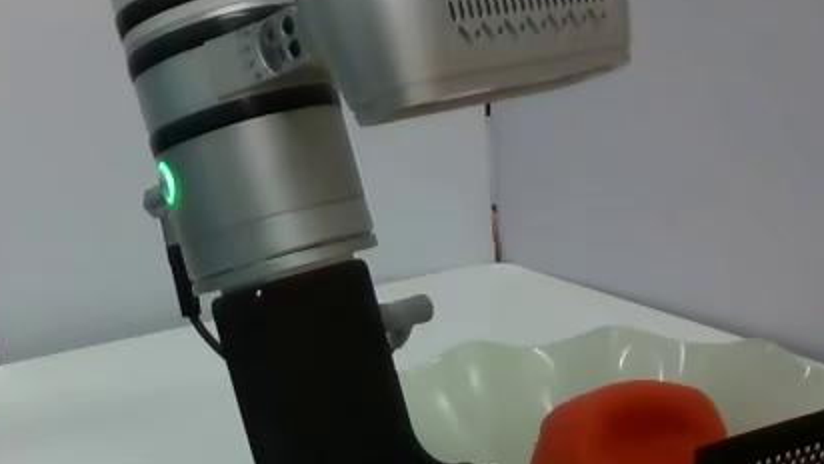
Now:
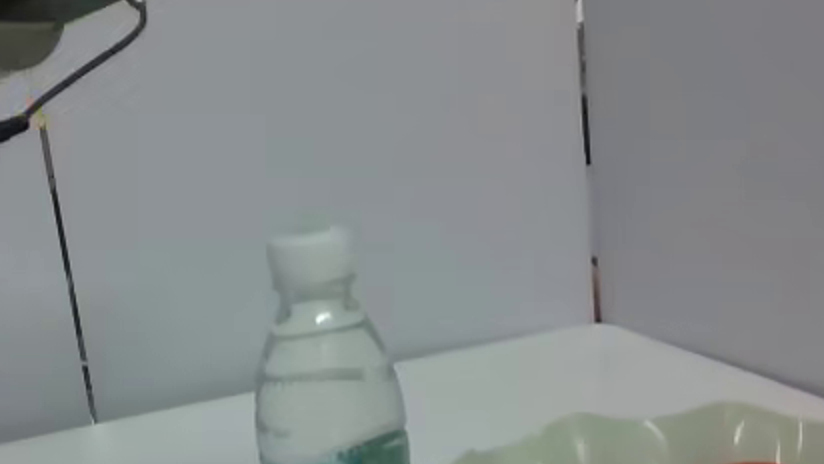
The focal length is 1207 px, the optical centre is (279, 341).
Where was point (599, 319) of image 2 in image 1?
[499, 258]
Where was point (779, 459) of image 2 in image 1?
[661, 377]
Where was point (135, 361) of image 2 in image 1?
[32, 304]
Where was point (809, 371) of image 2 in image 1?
[691, 298]
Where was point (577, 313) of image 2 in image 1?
[478, 253]
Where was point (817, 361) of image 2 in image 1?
[698, 288]
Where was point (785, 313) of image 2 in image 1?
[668, 243]
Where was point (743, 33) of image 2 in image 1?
out of view
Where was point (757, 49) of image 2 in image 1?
out of view
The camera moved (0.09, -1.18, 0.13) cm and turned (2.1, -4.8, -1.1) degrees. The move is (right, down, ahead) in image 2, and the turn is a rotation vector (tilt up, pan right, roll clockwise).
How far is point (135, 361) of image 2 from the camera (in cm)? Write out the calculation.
Match in image 1: (32, 304)
Lens distortion: small
Corrected for the turn = (32, 304) rotated by (-2.1, 4.8, 1.1) degrees = (136, 345)
Shift in y = 345 - 361 = -16 px
Pixels from centre = 345 - 341 = 4 px
Depth = (focal length * move down - pixels from centre * move ahead) / shift = (1207 * (-1.18) - 4 * 0.13) / (-16) = (-1424.26 - 0.52) / (-16) = -1424.78 / (-16) = 89.0 cm
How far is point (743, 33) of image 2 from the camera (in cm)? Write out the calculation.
Match in image 1: out of view, so can't triangulate
Estimated depth ≈ 74.5 cm
